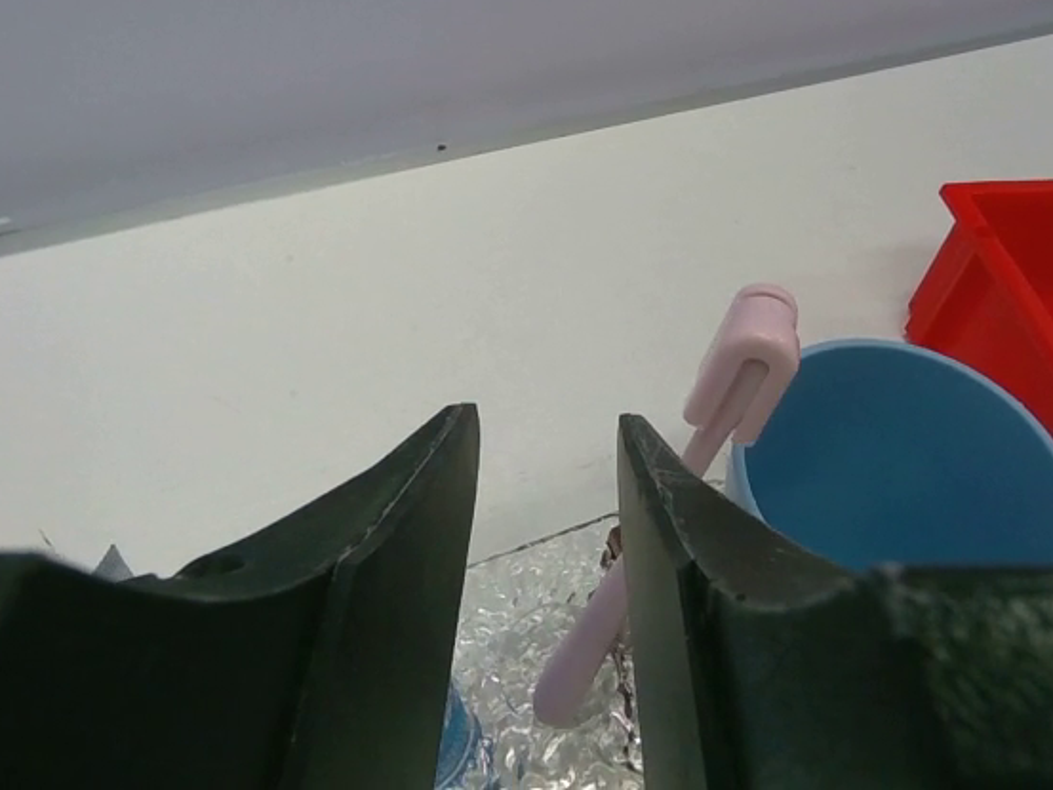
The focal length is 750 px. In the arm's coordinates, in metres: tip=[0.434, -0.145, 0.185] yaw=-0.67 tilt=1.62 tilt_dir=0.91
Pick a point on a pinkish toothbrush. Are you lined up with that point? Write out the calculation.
Pinkish toothbrush: at (749, 366)
Where the gripper would land if lowered vertically: (542, 689)
Gap right in the picture ~ 0.039 m
Gap up in the picture ~ 0.005 m
Picture right, in the arm's axes = (cos(yaw), sin(yaw)) = (cos(-0.67), sin(-0.67)) = (0.784, -0.621)
Picture up, in the arm's axes = (-sin(yaw), cos(yaw)) = (0.621, 0.784)
Move = gap right * picture right + gap up * picture up = 0.039 * (0.784, -0.621) + 0.005 * (0.621, 0.784) = (0.034, -0.020) m
Target = tip + move = (0.434, -0.145) + (0.034, -0.020) = (0.468, -0.165) m
Distance to move = sqrt(0.034**2 + (-0.020)**2) = 0.039 m
Lined up (within 0.02 m)? 0.039 >= 0.02, so no
